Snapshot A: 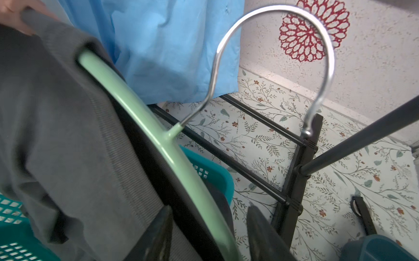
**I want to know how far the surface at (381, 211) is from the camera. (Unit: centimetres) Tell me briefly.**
38.5 centimeters or so.

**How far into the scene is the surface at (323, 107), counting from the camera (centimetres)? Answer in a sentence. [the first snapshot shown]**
It's roughly 53.6 centimeters from the lens.

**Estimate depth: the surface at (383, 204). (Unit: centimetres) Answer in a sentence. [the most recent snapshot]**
That's 39.3 centimeters.

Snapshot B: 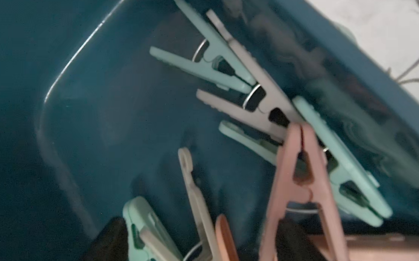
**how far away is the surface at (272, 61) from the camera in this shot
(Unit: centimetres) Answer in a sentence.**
The surface at (272, 61) sits about 12.2 centimeters away.

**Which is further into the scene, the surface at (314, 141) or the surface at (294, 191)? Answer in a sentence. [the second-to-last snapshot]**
That would be the surface at (314, 141).

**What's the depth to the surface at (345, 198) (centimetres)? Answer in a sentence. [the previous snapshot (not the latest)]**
The surface at (345, 198) sits about 39.1 centimeters away.

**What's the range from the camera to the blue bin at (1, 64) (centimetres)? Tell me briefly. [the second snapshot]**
13.0 centimeters.

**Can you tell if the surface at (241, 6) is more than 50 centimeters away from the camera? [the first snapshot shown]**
No

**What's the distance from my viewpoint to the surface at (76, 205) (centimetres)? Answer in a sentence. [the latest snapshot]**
I'd say 15.9 centimeters.

